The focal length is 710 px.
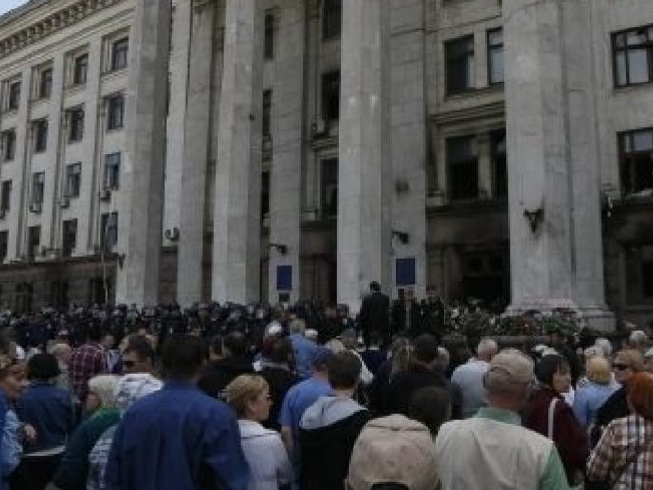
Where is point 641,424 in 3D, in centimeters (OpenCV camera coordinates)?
(212, 121, 461)

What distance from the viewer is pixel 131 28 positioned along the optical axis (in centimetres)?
3931

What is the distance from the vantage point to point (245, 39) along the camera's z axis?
26555 millimetres

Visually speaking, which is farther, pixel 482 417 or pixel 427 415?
pixel 427 415

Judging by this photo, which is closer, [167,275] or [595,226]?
[595,226]

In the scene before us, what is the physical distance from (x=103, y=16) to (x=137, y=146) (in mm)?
15038

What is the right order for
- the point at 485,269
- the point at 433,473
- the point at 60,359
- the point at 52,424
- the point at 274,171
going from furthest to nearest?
the point at 274,171, the point at 485,269, the point at 60,359, the point at 52,424, the point at 433,473

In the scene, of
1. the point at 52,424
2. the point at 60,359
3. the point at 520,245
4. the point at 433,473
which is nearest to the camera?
the point at 433,473

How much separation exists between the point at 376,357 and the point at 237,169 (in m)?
15.0

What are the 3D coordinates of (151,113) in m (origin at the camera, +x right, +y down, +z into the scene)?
(-7.42, -5.64, 30.80)

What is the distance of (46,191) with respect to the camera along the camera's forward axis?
43971mm

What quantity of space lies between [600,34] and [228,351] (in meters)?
20.0

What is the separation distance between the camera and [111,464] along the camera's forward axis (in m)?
4.61

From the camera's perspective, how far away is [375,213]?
21838mm

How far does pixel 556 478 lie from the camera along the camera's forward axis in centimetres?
368

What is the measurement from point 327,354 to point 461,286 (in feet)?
64.5

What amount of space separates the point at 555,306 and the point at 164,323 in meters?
11.3

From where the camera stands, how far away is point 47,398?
7289 mm

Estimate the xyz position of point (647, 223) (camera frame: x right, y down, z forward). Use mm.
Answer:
(10048, -671, 21215)

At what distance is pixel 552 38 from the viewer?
63.3 feet

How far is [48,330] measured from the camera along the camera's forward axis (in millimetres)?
25217

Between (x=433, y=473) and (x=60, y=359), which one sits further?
(x=60, y=359)

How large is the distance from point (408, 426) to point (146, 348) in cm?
484
